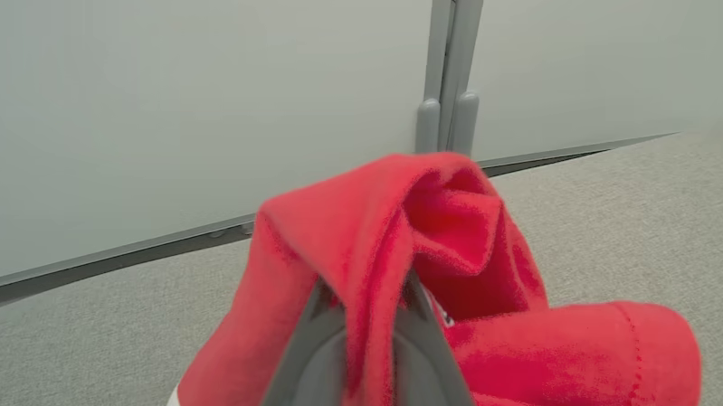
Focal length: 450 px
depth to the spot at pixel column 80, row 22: 51 cm
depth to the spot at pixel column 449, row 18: 66 cm
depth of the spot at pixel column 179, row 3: 53 cm
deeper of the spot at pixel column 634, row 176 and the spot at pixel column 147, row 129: the spot at pixel column 147, row 129
